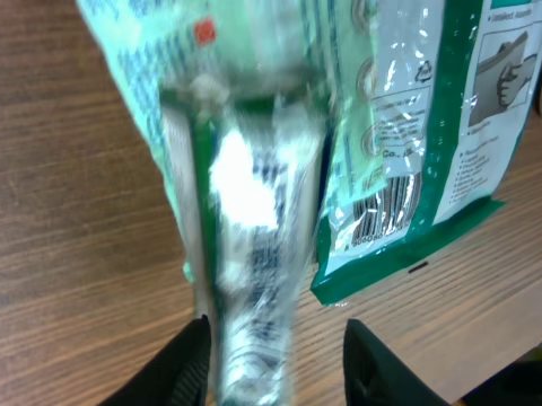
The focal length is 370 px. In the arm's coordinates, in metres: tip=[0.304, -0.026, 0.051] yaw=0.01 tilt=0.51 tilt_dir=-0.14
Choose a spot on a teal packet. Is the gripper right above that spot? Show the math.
Teal packet: pixel (462, 49)
Where the gripper would land: (199, 223)
Error right in the image ~ 0.115 m
Error up in the image ~ 0.059 m
Image right, in the arm's axes = (cos(yaw), sin(yaw)) = (cos(0.01), sin(0.01)) = (1.000, 0.010)
Image up, in the arm's axes = (-sin(yaw), cos(yaw)) = (-0.010, 1.000)
Move = error right * image right + error up * image up = 0.115 * (1.000, 0.010) + 0.059 * (-0.010, 1.000) = (0.114, 0.060) m
New position = tip + move = (0.304, -0.026) + (0.114, 0.060) = (0.418, 0.034) m
Distance to move = sqrt(0.114**2 + 0.060**2) = 0.129 m
Lined up (within 0.02 m)? 0.129 >= 0.02, so no
